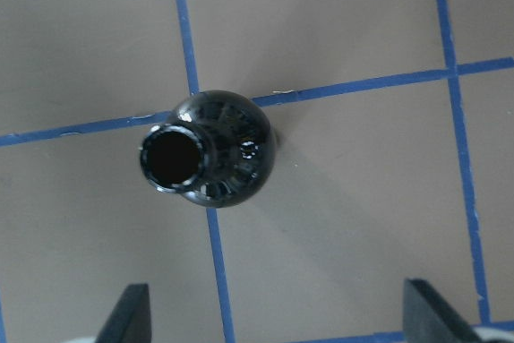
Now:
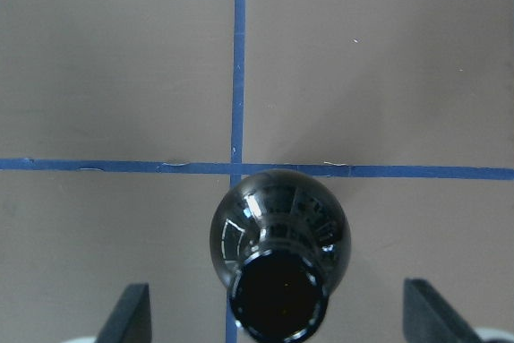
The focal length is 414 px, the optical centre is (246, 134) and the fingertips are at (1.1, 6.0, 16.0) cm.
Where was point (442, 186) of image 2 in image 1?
[381, 95]
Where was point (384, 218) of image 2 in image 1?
[333, 132]
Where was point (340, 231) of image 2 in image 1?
[264, 136]
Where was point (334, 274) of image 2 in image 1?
[262, 168]
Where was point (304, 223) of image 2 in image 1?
[229, 129]
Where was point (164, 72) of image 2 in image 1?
[117, 35]
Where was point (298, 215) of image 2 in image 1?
[225, 123]
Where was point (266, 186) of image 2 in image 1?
[200, 103]
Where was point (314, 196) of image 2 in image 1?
[241, 109]
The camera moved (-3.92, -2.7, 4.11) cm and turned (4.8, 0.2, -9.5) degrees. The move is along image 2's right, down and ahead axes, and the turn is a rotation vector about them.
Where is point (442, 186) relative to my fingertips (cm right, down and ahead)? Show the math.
Match in image 1: (381, 95)
Lens distortion: small
With the camera's turn undone = (381, 95) rotated by (-4.8, -0.2, 9.5) degrees = (381, 152)
Shift in x = 381 − 442 = -61 px
Pixels from centre = 381 − 246 = 135 px
Depth = (focal length × move right − pixels from centre × move ahead) / shift = (414 × (-3.92) − 135 × 4.11) / (-61) = (-1622.88 − 554.85) / (-61) = -2177.73 / (-61) = 35.7 cm
Right of the camera = (x − centre x) × depth / focal length = (442 − 246) × 35.7 / 414 = 16.9 cm
Down from the camera = (y − centre y) × depth / focal length = (186 − 134) × 35.7 / 414 = 4.5 cm
Offset = (right, down, depth) − fingertips = (16.9, 4.5, 35.7) − (1.1, 6.0, 16.0) = (15.8, -1.5, 19.7) cm
If I closed now, would that point be between the fingertips? no
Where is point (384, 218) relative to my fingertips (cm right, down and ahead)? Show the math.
Match in image 1: (333, 132)
Lens distortion: small
With the camera's turn undone = (333, 132) rotated by (-4.8, -0.2, 9.5) degrees = (328, 181)
Shift in x = 328 − 384 = -56 px
Pixels from centre = 328 − 246 = 82 px
Depth = (focal length × move right − pixels from centre × move ahead) / shift = (414 × (-3.92) − 82 × 4.11) / (-56) = (-1622.88 − 337.02) / (-56) = -1959.9 / (-56) = 35.0 cm
Right of the camera = (x − centre x) × depth / focal length = (384 − 246) × 35.0 / 414 = 11.7 cm
Down from the camera = (y − centre y) × depth / focal length = (218 − 134) × 35.0 / 414 = 7.1 cm
Offset = (right, down, depth) − fingertips = (11.7, 7.1, 35.0) − (1.1, 6.0, 16.0) = (10.6, 1.1, 19.0) cm
If I closed now, would that point be between the fingertips? no
